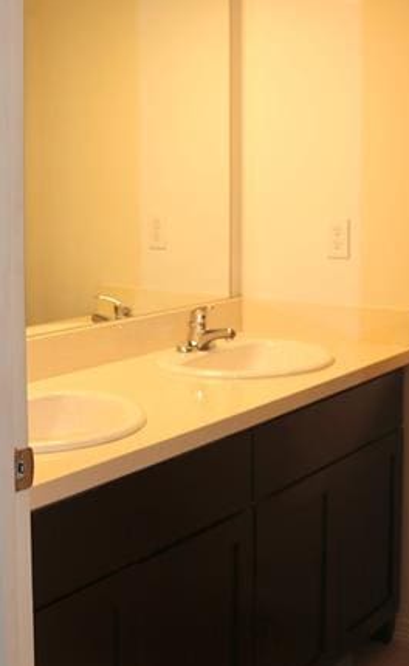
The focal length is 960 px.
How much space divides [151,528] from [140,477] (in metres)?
0.11

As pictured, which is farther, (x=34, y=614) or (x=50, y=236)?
(x=50, y=236)

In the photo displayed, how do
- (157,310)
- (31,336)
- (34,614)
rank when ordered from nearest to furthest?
(34,614) → (31,336) → (157,310)

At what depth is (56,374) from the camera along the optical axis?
2244 mm

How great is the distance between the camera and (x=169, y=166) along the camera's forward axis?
2682mm

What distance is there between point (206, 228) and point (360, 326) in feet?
1.72

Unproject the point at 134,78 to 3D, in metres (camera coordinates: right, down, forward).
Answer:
(-0.19, -0.69, 2.55)

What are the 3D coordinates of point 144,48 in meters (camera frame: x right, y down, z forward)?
(-0.16, -0.77, 2.58)

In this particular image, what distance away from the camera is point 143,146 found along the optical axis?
260cm

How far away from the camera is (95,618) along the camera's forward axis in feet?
5.39

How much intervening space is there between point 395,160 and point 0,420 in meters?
1.73

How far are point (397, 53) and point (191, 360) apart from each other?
100 centimetres

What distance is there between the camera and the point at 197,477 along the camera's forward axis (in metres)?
1.87

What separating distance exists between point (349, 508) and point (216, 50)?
1334mm

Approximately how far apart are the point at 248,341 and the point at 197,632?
3.20 feet

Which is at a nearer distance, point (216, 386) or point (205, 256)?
point (216, 386)

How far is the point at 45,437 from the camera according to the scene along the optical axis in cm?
198

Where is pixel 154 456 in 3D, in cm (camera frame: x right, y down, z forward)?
(-9, 22, 172)

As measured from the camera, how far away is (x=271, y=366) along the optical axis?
2632 mm

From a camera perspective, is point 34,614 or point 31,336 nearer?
point 34,614

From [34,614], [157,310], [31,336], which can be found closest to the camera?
[34,614]

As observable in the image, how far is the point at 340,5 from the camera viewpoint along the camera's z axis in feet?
8.64

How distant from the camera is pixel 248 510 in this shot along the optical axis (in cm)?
205
